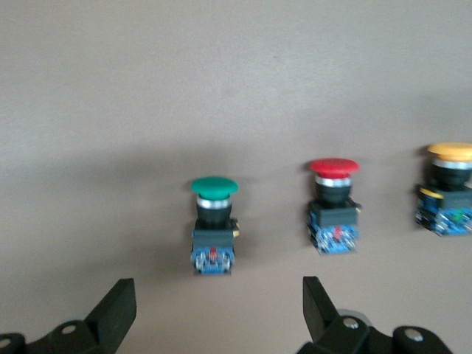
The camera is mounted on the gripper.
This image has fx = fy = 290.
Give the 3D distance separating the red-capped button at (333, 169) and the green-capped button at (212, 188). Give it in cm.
The distance is about 9.4cm.
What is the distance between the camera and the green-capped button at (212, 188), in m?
That's 0.219m.
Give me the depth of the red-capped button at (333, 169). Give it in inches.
Approximately 8.6in.
